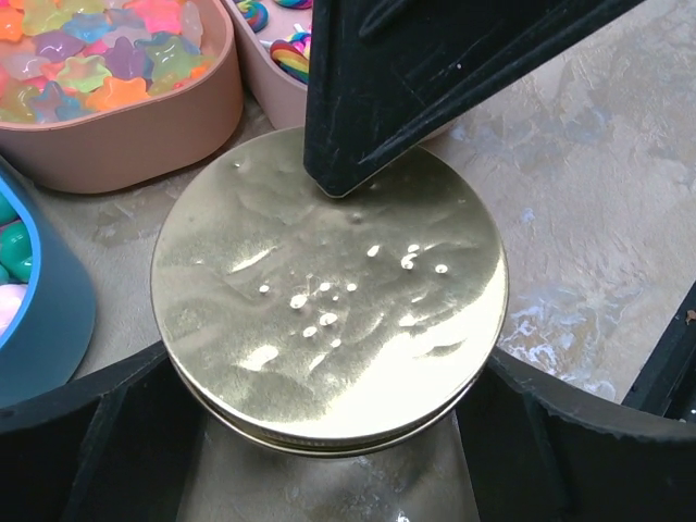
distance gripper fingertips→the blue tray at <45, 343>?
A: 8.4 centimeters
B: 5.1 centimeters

A

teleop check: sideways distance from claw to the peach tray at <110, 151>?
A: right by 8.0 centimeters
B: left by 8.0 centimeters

B

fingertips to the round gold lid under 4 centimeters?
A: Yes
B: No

B

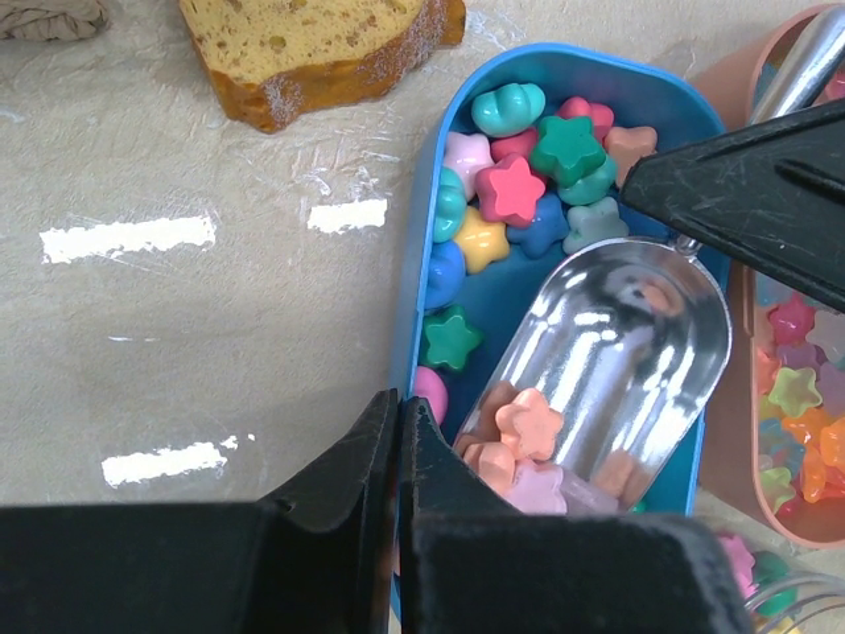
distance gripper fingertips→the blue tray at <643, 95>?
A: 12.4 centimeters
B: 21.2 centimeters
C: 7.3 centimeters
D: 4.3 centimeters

A

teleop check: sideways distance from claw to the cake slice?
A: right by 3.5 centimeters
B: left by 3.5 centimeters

B

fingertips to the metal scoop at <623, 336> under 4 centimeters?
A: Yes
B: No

B

